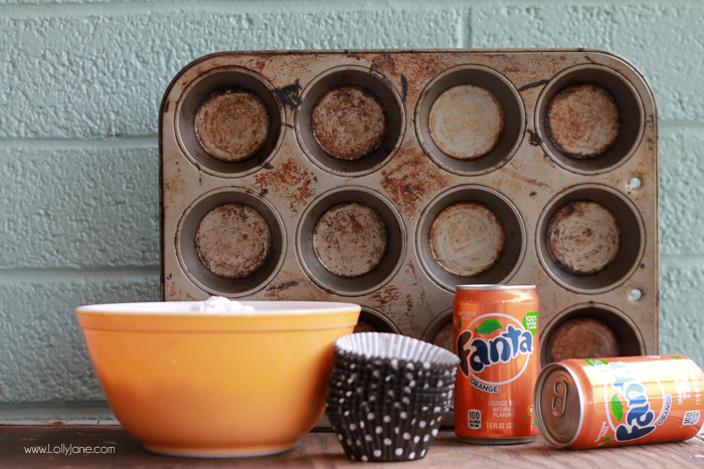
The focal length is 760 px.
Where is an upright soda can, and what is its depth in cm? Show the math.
Location: (495, 364)
Edge pixels: (495, 444), (497, 285)
Apparent size = √((497 − 495)² + (444 − 285)²) = 159 px
Actual size ≈ 10.6 cm
Depth = focal length × actual size / apparent size = 760 × 10.6 / 159 = 50.7 cm
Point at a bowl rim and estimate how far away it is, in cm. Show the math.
Location: (218, 319)
Edge pixels: (77, 317), (357, 317)
Apparent size = 357 − 77 = 280 px
Actual size ≈ 16.8 cm
Depth = focal length × actual size / apparent size = 760 × 16.8 / 280 = 45.6 cm
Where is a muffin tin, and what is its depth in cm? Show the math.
Location: (413, 178)
Edge pixels: (160, 166), (655, 198)
Apparent size = √((655 − 160)² + (198 − 166)²) = 496 px
Actual size ≈ 37.8 cm
Depth = focal length × actual size / apparent size = 760 × 37.8 / 496 = 57.9 cm
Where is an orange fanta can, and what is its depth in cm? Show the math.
Location: (620, 401)
Edge pixels: (535, 405), (700, 397)
Apparent size = √((700 − 535)² + (405 − 397)²) = 165 px
Actual size ≈ 10.6 cm
Depth = focal length × actual size / apparent size = 760 × 10.6 / 165 = 48.8 cm
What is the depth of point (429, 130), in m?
0.604
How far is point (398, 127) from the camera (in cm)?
59.5
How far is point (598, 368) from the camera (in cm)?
48.8
